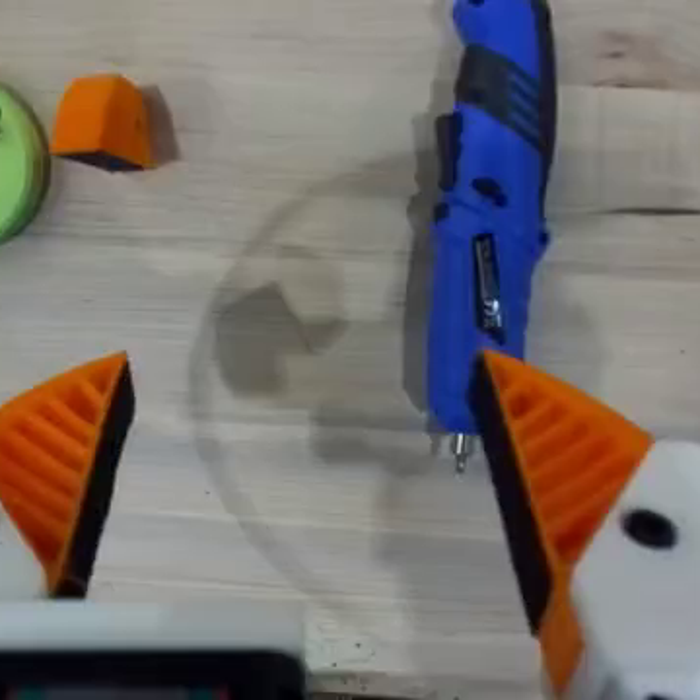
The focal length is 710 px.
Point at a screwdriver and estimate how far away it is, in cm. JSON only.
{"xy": [489, 205], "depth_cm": 32.0}
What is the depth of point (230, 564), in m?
0.394
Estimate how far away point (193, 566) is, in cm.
39.5
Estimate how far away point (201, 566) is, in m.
0.395
